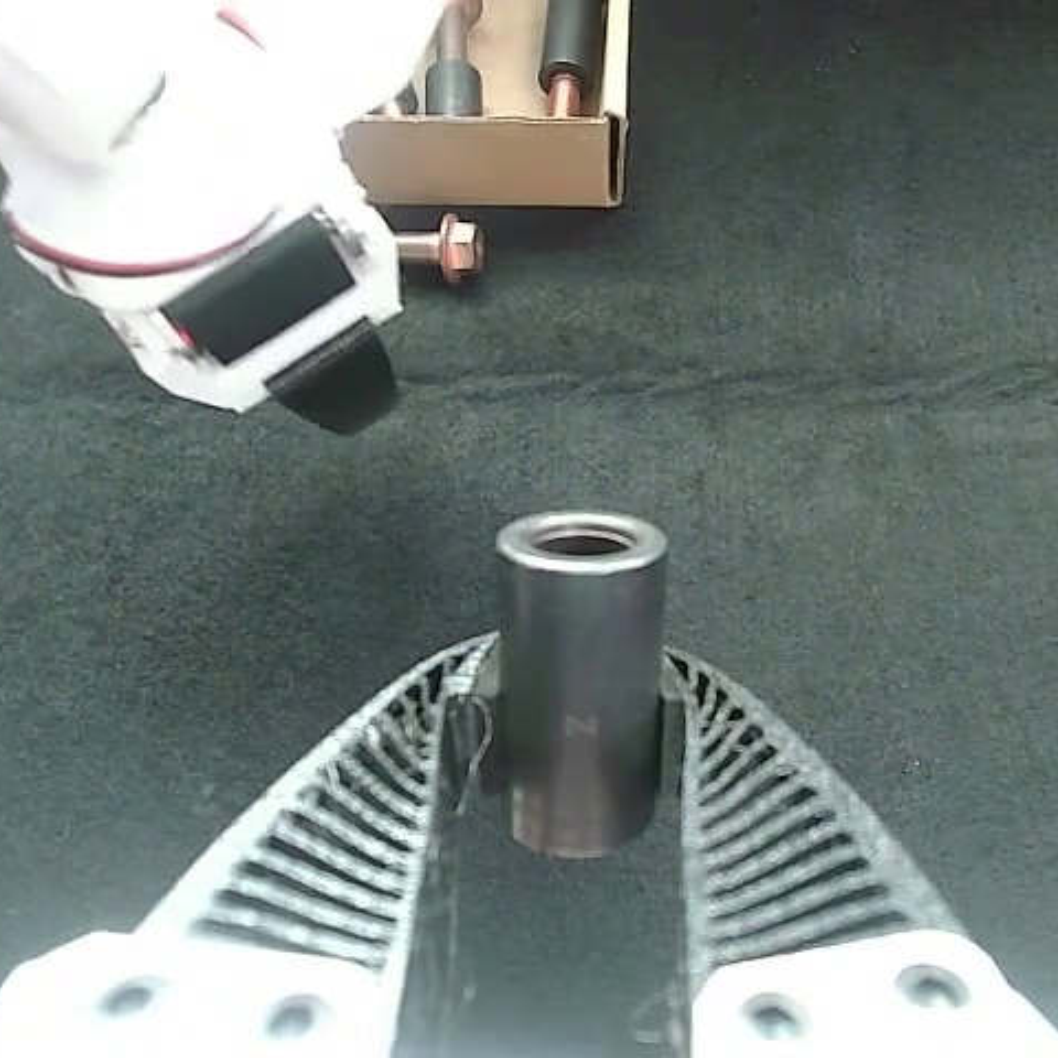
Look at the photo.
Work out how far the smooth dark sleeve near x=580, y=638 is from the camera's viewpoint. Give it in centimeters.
~11 centimeters
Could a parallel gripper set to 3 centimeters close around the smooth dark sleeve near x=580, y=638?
yes
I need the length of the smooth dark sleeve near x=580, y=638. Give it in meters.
~0.04 meters
